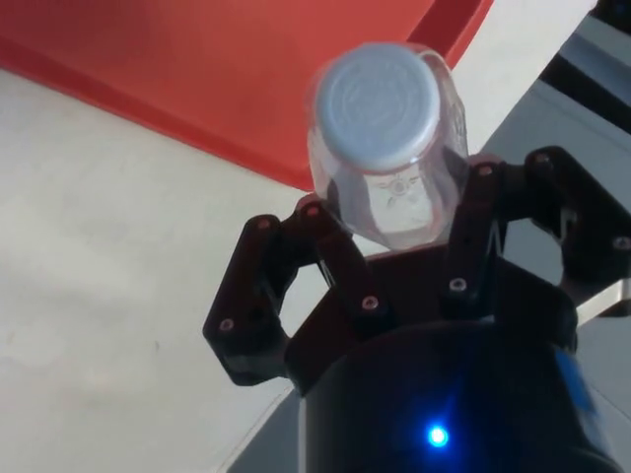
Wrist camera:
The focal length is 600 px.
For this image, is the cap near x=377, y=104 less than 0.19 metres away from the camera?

yes

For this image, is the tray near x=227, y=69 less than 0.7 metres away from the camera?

yes

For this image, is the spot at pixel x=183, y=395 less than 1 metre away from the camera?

yes

